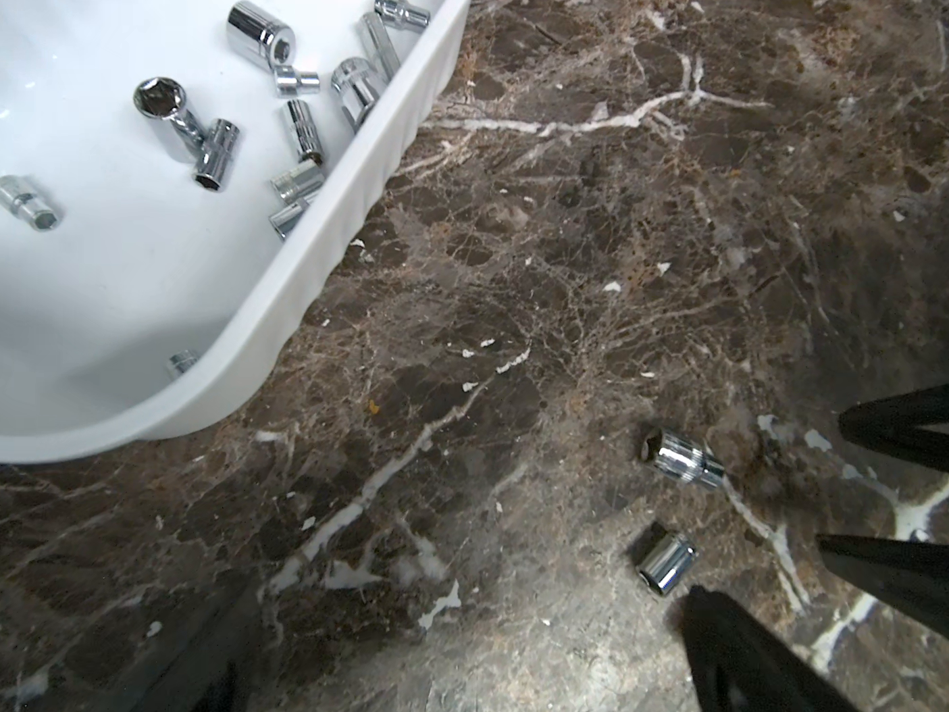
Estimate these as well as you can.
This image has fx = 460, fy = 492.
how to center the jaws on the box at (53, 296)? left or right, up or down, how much Left: 15.5 cm / up: 3.0 cm.
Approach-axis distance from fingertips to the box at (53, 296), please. 9.5 cm.
